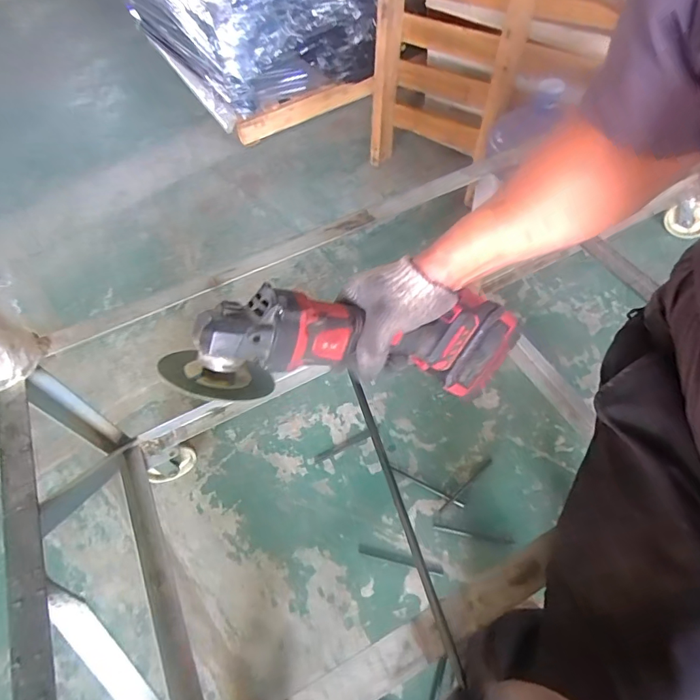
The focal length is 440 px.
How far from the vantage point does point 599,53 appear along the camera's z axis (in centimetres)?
127.9

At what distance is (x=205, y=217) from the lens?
1.63 meters

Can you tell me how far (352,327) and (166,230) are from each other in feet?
4.77

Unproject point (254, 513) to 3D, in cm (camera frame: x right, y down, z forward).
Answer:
(-22.4, 38.4, 105.1)

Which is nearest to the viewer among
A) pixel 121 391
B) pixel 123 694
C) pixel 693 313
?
pixel 693 313

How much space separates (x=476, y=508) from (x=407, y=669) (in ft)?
2.12

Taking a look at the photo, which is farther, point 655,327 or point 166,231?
point 166,231

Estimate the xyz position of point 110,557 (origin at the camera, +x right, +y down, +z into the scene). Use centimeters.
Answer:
(-53.4, 46.3, 99.9)

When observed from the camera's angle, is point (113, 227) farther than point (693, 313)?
Yes

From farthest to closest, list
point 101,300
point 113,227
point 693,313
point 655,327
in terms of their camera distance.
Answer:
point 113,227 > point 101,300 > point 655,327 > point 693,313

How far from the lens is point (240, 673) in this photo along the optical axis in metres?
0.86

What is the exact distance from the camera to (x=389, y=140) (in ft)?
5.58

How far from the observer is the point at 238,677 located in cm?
86.0

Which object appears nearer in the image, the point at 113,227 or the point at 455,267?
the point at 455,267

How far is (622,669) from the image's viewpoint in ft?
1.17

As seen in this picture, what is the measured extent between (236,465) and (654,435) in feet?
3.08

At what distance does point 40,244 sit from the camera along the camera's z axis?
1404 mm

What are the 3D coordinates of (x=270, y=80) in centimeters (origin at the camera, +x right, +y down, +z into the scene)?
(-30.3, -103.4, 168.7)

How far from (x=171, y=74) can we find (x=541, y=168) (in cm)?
219.1

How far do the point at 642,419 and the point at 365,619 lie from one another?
752mm

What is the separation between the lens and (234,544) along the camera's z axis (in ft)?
3.32

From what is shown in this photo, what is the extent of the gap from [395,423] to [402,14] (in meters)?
1.31

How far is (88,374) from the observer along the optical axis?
1.22 meters
